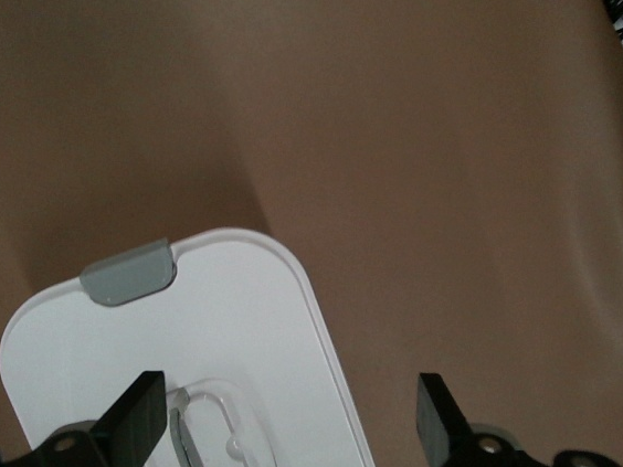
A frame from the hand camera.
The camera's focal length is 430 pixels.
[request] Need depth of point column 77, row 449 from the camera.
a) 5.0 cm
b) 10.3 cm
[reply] b
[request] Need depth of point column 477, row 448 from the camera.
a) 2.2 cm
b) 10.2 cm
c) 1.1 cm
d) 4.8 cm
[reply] b
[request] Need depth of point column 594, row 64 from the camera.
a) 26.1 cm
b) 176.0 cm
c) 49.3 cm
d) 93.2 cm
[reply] c
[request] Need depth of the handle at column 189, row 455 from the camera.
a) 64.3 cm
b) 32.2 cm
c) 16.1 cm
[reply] b
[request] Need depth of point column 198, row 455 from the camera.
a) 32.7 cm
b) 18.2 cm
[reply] a
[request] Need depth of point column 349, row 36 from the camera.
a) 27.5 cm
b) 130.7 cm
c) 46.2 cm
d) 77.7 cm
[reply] c
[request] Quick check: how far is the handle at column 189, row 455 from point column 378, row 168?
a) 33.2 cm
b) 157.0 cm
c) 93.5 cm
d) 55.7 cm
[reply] a
